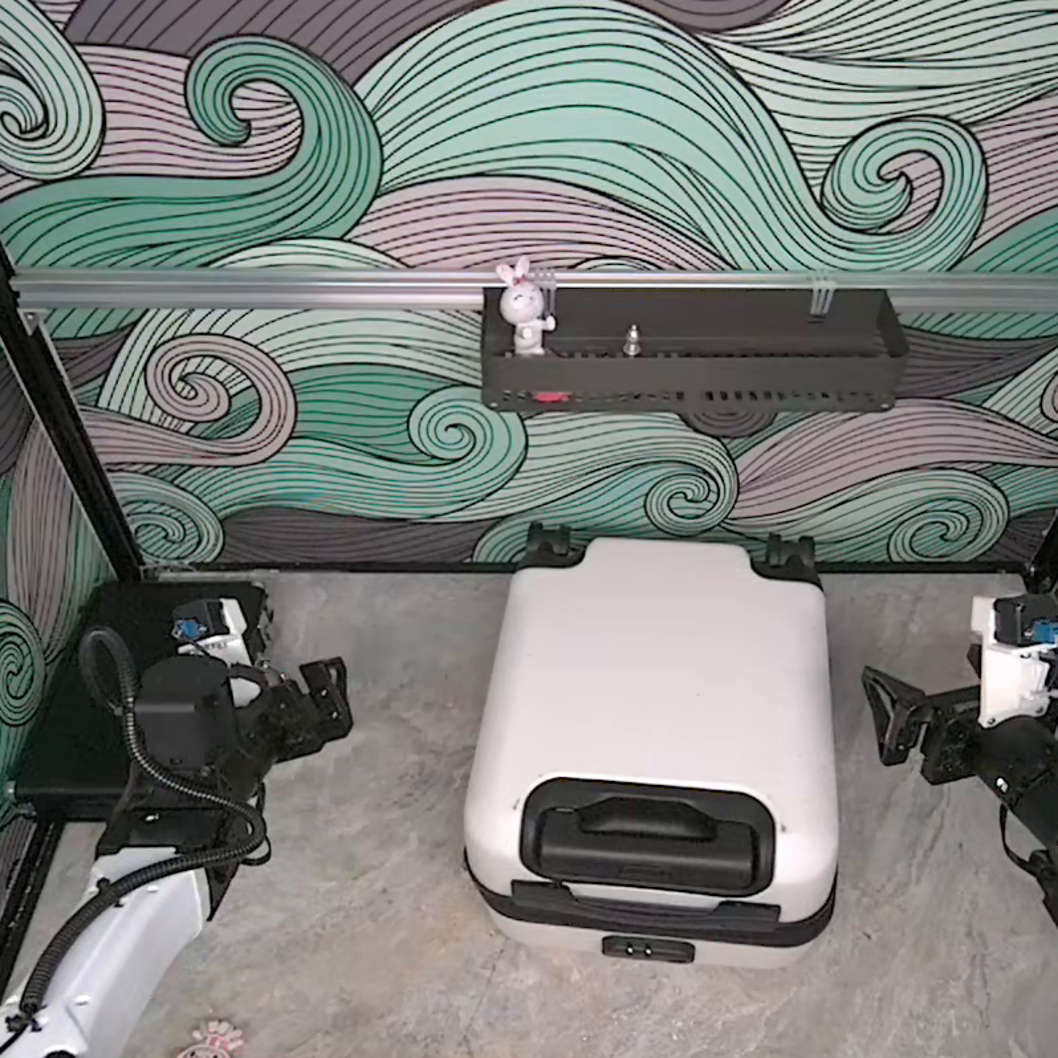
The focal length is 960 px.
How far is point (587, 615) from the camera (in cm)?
92.1
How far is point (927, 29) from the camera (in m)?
0.814
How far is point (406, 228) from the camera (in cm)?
94.8
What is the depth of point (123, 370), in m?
1.061
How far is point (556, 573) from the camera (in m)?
0.947
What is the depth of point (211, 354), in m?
1.048
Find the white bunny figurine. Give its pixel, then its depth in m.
(521, 301), 0.894 m
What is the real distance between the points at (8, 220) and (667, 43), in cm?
64.3
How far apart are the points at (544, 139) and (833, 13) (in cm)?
26.1
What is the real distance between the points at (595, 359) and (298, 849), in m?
0.579
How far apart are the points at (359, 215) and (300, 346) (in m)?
0.166
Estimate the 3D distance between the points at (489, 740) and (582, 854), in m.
0.139
